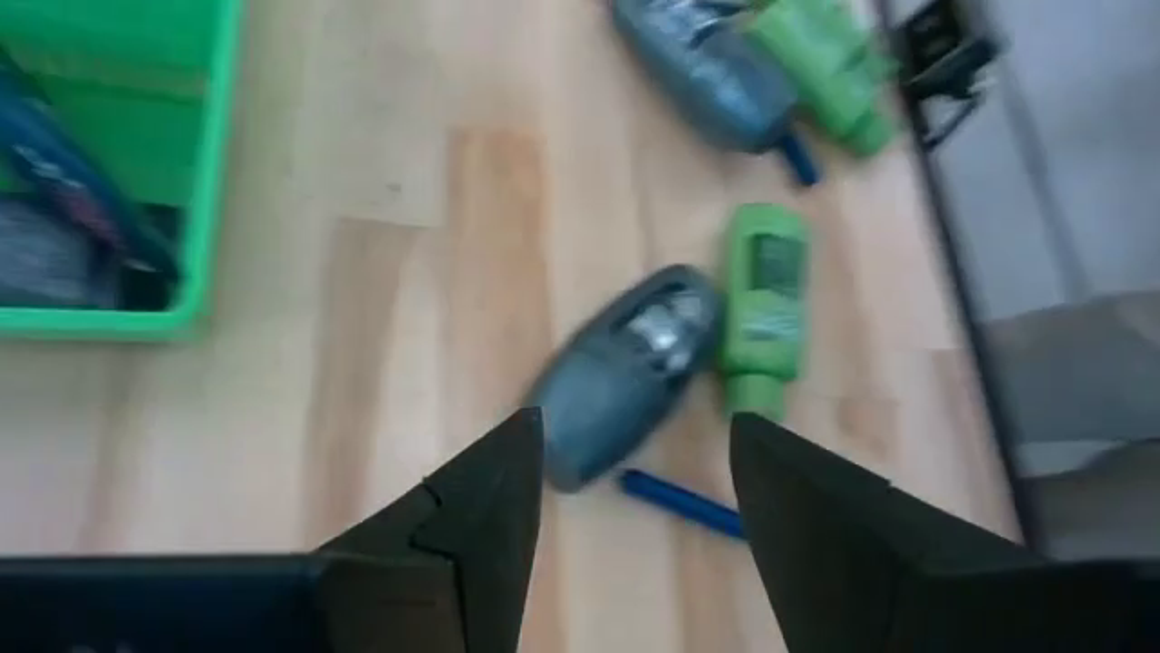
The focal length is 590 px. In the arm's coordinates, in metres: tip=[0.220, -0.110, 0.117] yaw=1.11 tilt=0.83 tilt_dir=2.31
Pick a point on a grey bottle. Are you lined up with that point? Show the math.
Grey bottle: pixel (626, 370)
Going straight down, the gripper lands at: (497, 506)
Offset right in the image ~ 0.032 m
Offset up in the image ~ 0.041 m
Image right, in the arm's axes = (cos(yaw), sin(yaw)) = (cos(1.11), sin(1.11)) = (0.445, 0.896)
Image up, in the arm's axes = (-sin(yaw), cos(yaw)) = (-0.896, 0.445)
Move = offset right * image right + offset up * image up = 0.032 * (0.445, 0.896) + 0.041 * (-0.896, 0.445) = (-0.022, 0.047) m
New position = tip + move = (0.220, -0.110) + (-0.022, 0.047) = (0.198, -0.063) m
Length of the move = sqrt((-0.022)**2 + 0.047**2) = 0.052 m
Lined up (within 0.02 m)? 0.052 >= 0.02, so no
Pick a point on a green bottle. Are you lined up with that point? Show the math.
Green bottle: pixel (771, 309)
Going straight down, the gripper lands at: (497, 506)
Offset right in the image ~ 0.104 m
Offset up in the image ~ 0.080 m
Image right, in the arm's axes = (cos(yaw), sin(yaw)) = (cos(1.11), sin(1.11)) = (0.445, 0.896)
Image up, in the arm's axes = (-sin(yaw), cos(yaw)) = (-0.896, 0.445)
Move = offset right * image right + offset up * image up = 0.104 * (0.445, 0.896) + 0.080 * (-0.896, 0.445) = (-0.025, 0.129) m
New position = tip + move = (0.220, -0.110) + (-0.025, 0.129) = (0.195, 0.019) m
Length of the move = sqrt((-0.025)**2 + 0.129**2) = 0.131 m
Lined up (within 0.02 m)? 0.131 >= 0.02, so no
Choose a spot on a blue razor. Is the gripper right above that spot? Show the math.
Blue razor: pixel (687, 505)
Going straight down, the gripper lands at: (497, 506)
Offset right in the image ~ 0.074 m
Offset up in the image ~ 0.003 m
Image right, in the arm's axes = (cos(yaw), sin(yaw)) = (cos(1.11), sin(1.11)) = (0.445, 0.896)
Image up, in the arm's axes = (-sin(yaw), cos(yaw)) = (-0.896, 0.445)
Move = offset right * image right + offset up * image up = 0.074 * (0.445, 0.896) + 0.003 * (-0.896, 0.445) = (0.030, 0.068) m
New position = tip + move = (0.220, -0.110) + (0.030, 0.068) = (0.250, -0.042) m
Length of the move = sqrt(0.030**2 + 0.068**2) = 0.074 m
Lined up (within 0.02 m)? 0.074 >= 0.02, so no
